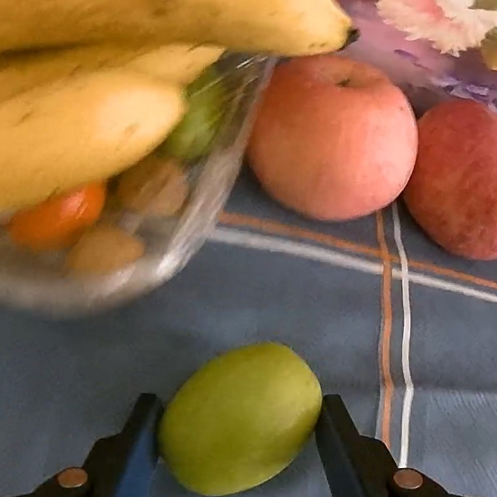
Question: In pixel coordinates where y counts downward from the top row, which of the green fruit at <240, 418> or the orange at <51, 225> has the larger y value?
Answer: the green fruit

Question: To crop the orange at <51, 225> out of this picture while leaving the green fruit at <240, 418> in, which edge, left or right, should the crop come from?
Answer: left

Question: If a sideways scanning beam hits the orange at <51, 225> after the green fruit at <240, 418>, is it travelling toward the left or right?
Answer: left

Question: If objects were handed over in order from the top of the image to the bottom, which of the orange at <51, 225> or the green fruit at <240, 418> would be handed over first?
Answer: the orange

